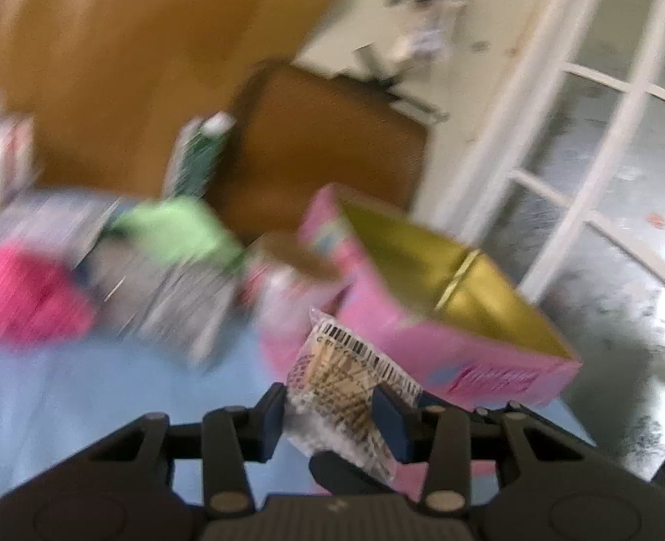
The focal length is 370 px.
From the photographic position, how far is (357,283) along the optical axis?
29.4 centimetres

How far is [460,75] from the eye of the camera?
570mm

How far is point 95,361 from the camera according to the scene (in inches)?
7.15

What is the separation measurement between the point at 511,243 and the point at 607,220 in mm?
210

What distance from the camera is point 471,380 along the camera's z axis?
0.966 ft

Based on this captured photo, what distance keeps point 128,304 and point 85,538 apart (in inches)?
8.08

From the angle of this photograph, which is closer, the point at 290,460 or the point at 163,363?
the point at 290,460

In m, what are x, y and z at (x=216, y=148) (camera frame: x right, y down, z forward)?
(-0.139, -0.149, 0.410)

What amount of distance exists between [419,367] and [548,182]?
51.0 centimetres

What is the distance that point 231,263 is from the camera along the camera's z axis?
26.9 centimetres

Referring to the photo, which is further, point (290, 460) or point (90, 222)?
point (90, 222)

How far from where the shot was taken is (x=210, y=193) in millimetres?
480

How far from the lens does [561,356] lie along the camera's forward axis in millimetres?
381

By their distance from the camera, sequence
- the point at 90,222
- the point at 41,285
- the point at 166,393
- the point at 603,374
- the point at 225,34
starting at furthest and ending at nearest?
the point at 603,374 → the point at 225,34 → the point at 90,222 → the point at 166,393 → the point at 41,285

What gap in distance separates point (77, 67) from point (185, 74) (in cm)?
14.6

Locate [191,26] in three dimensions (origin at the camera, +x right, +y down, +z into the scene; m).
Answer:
(-0.172, -0.305, 0.352)

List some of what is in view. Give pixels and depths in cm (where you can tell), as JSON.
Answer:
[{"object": "brown wooden cabinet", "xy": [328, 137], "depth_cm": 51.0}, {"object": "white-framed window", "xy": [598, 142]}, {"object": "light blue sheet", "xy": [59, 412], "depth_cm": 14.0}]

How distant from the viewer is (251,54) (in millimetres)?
409
